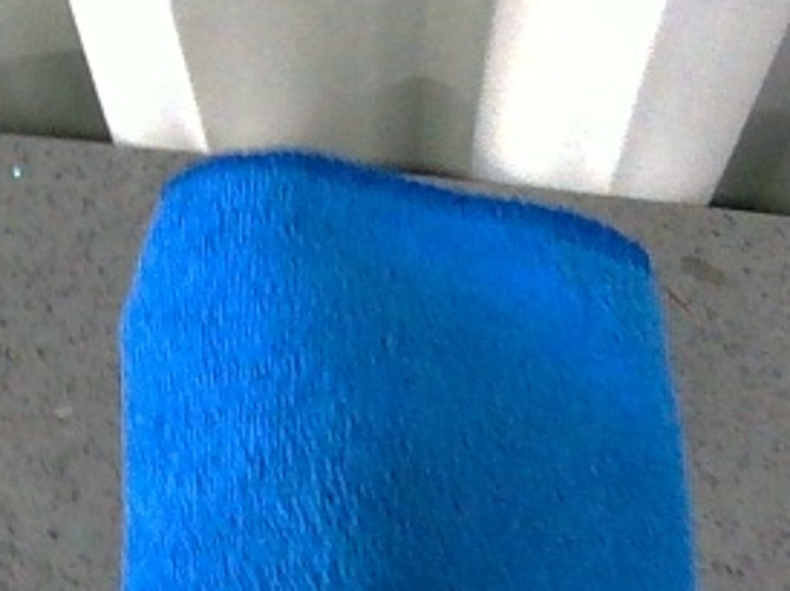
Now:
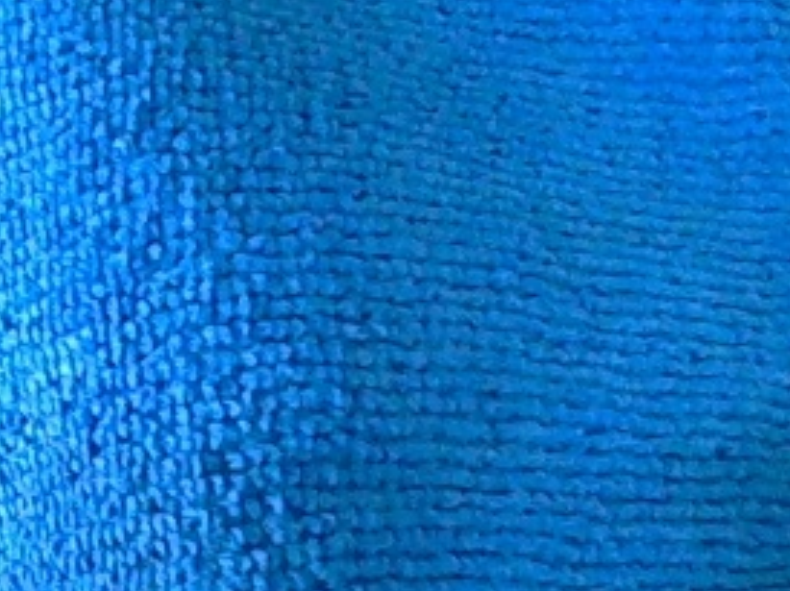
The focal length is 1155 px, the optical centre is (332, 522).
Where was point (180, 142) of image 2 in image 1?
[326, 347]
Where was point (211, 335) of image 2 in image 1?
[332, 440]
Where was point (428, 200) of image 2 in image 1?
[437, 395]
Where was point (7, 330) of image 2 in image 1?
[219, 418]
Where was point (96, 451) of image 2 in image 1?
[262, 477]
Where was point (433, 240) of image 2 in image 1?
[436, 406]
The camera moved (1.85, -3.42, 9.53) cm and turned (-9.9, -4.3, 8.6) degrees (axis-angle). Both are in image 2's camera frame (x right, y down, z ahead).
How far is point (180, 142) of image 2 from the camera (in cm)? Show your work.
Same point in image 1: (326, 347)
Lens distortion: small
Corrected for the turn = (326, 347) rotated by (9.9, 4.3, -8.6) degrees = (372, 132)
Parallax in x = 372 − 180 = 192 px
Pixels from centre = 372 − 332 = 40 px
Depth = (focal length × move right − pixels from centre × move ahead) ÷ parallax = (1155 × 1.85 − 40 × 9.53) ÷ 192 = (2136.75 − 381.2) ÷ 192 = 1755.55 ÷ 192 = 9.1 cm
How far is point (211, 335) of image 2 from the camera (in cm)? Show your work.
Same point in image 1: (332, 440)
Lens distortion: small
Corrected for the turn = (332, 440) rotated by (9.9, 4.3, -8.6) degrees = (392, 229)
Parallax in x = 392 − 211 = 181 px
Pixels from centre = 392 − 332 = 60 px
Depth = (focal length × move right − pixels from centre × move ahead) ÷ parallax = (1155 × 1.85 − 60 × 9.53) ÷ 181 = (2136.75 − 571.8) ÷ 181 = 1564.95 ÷ 181 = 8.6 cm
